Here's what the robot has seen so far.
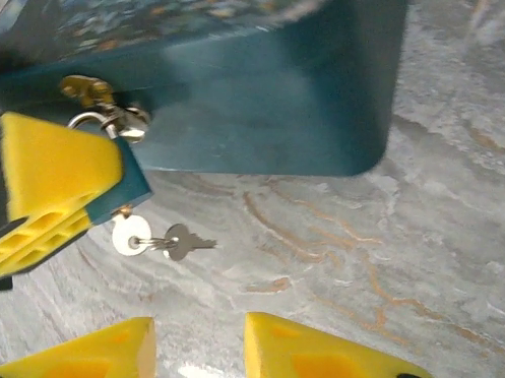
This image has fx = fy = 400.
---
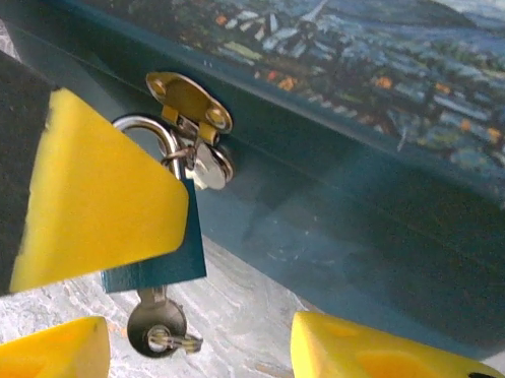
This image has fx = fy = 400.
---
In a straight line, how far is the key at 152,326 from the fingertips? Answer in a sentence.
Distance from the claw tips to the key at 152,326 is estimated at 1.2 cm.
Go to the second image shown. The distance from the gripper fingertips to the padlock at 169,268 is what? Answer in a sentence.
The straight-line distance between the gripper tips and the padlock at 169,268 is 1.7 cm.
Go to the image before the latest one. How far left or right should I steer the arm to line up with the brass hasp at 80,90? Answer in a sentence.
Compared with the fingertips, the brass hasp at 80,90 sits off to the side by 4.0 cm to the left.
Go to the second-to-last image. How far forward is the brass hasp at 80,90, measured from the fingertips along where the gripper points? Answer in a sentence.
Depth-wise, along the approach, the brass hasp at 80,90 lies in front of the fingers by 6.8 cm.
